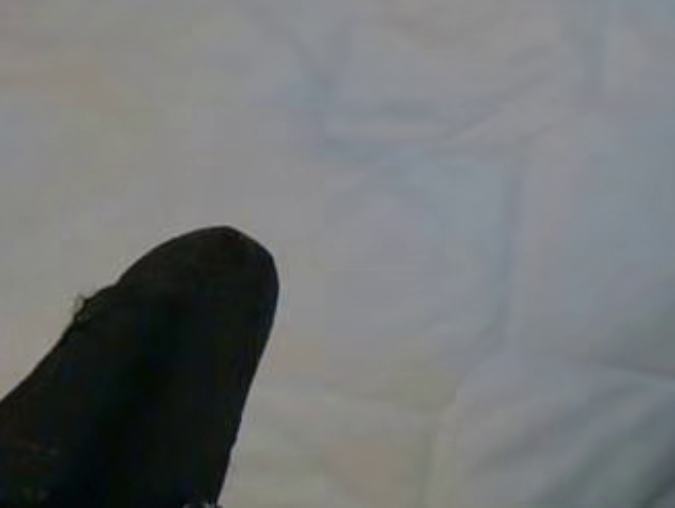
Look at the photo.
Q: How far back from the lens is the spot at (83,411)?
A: 6.9 cm
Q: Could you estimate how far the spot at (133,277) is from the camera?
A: 8.8 cm
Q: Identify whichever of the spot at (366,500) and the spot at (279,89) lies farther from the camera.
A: the spot at (279,89)
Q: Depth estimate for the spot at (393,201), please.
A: 34.2 cm
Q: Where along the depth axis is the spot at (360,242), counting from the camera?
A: 33.9 cm
